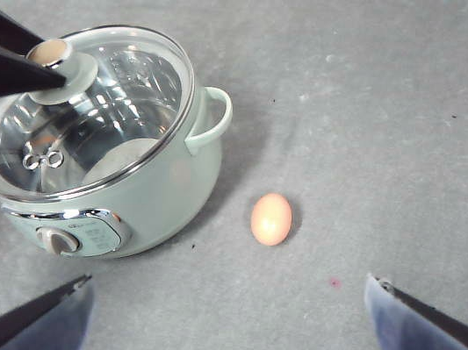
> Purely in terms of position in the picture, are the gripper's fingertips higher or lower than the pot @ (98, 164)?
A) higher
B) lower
B
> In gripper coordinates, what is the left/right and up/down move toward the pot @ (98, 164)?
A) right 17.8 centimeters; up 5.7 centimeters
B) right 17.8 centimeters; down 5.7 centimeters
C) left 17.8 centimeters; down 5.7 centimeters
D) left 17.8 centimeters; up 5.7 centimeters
C
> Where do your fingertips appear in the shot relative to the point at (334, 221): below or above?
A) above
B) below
B
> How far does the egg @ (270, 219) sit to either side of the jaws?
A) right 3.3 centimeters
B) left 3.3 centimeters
A
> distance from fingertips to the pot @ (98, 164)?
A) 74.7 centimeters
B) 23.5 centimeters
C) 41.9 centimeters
C
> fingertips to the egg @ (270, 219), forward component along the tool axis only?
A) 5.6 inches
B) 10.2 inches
B
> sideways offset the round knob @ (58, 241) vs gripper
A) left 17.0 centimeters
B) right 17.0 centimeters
A
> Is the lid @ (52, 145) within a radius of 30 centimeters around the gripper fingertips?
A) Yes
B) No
B
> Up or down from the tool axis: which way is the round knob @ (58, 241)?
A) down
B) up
A
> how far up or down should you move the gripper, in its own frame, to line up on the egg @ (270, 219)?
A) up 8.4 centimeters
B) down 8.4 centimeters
B
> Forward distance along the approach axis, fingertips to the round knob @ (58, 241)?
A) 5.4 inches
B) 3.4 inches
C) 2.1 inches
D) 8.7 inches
D
